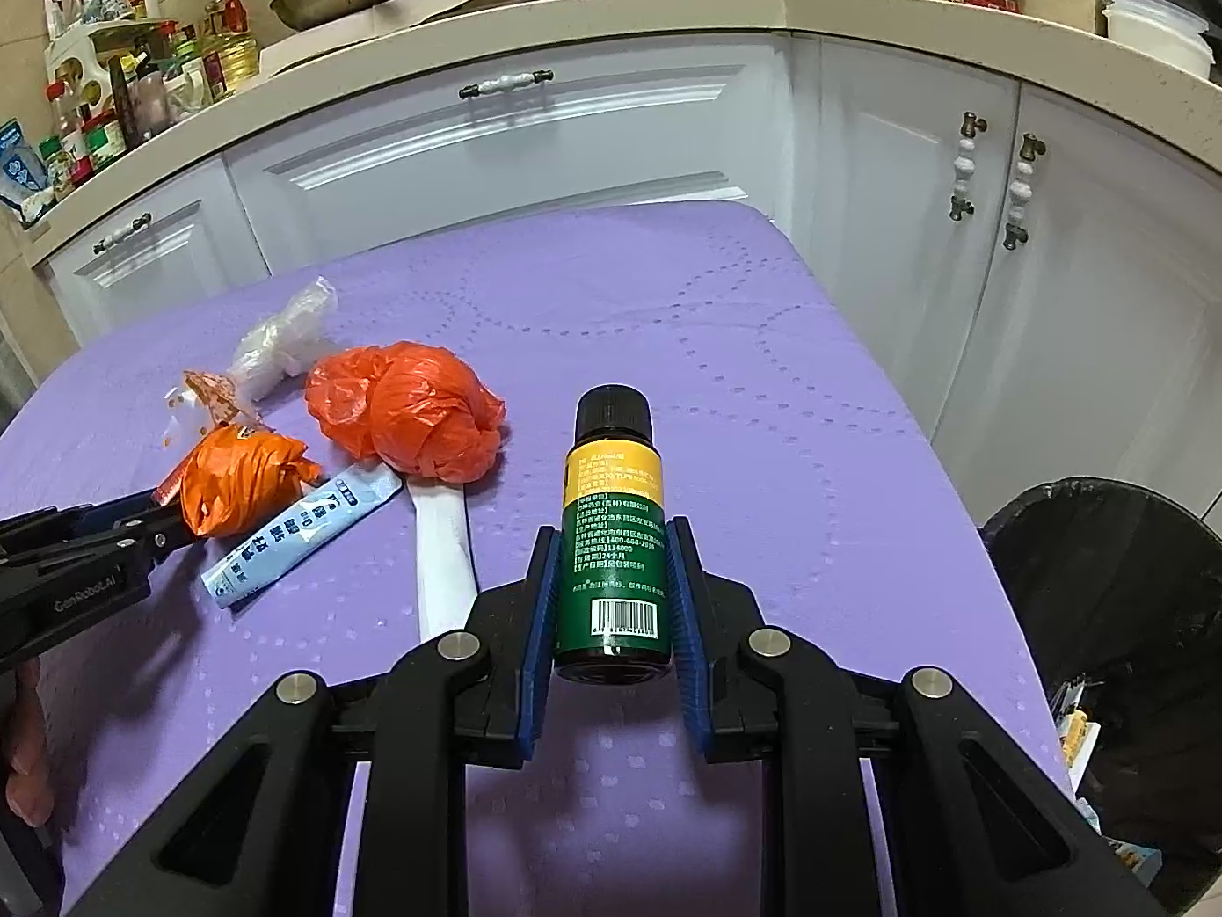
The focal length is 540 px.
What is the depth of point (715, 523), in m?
0.17
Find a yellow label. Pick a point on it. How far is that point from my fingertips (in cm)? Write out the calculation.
Where the fingertips would meet: at (617, 558), depth ≈ 12.9 cm
Yellow label: at (601, 467), depth ≈ 11.8 cm
Ahead = object depth - fingertip depth = 11.8 - 12.9 = -1.1 cm
Right of the fingertips ≈ -0.4 cm
Down from the fingertips ≈ -2.4 cm
Distance = √(ahead² + right² + down²) = √((-1.1)² + (-0.4)² + (-2.4)²) = 2.7 cm
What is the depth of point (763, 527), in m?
0.16
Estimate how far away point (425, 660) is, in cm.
7.3
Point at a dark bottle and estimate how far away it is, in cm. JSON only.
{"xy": [611, 622], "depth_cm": 9.6}
